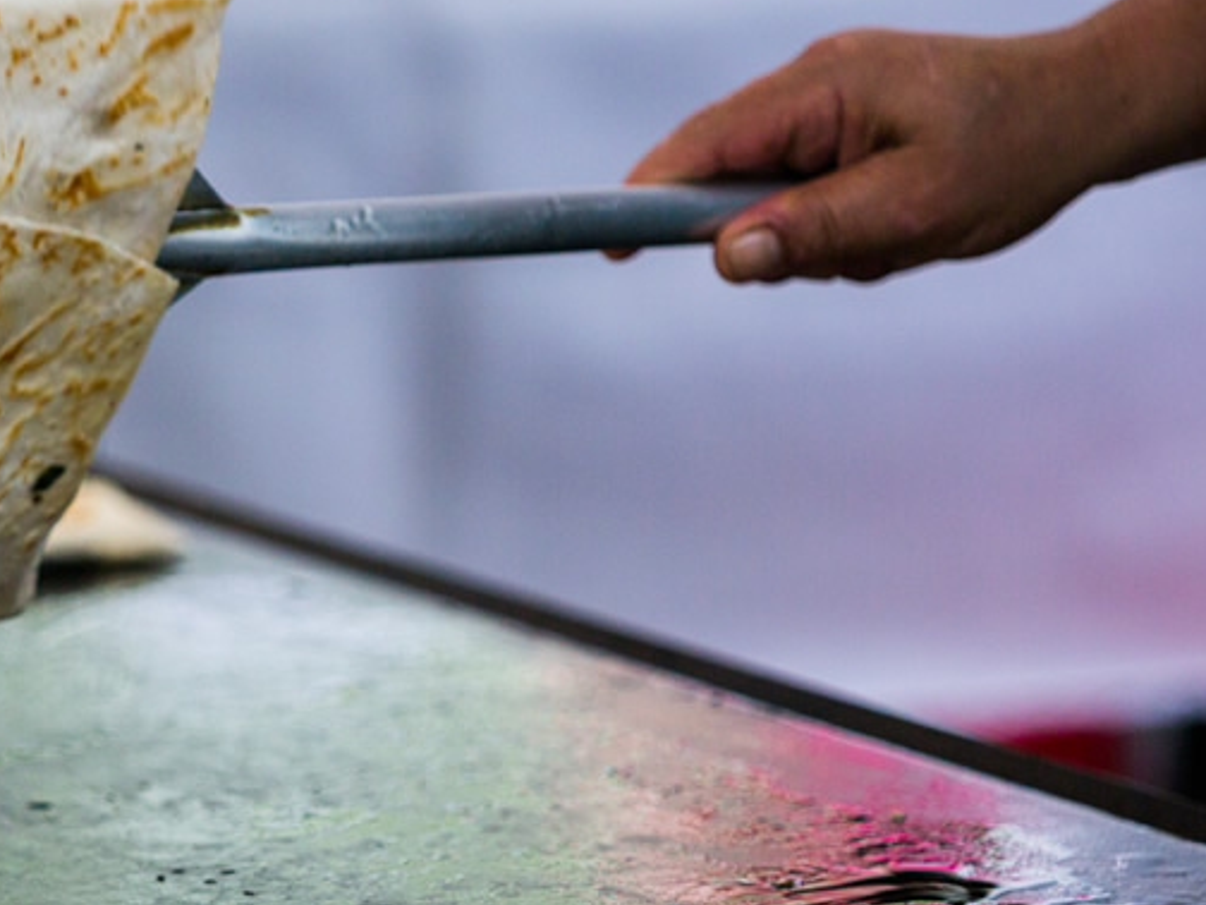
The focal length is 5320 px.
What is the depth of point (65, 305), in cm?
151.7
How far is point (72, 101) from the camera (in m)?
1.488
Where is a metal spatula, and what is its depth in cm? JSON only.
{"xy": [446, 228], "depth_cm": 154.6}
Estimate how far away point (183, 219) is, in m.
1.536
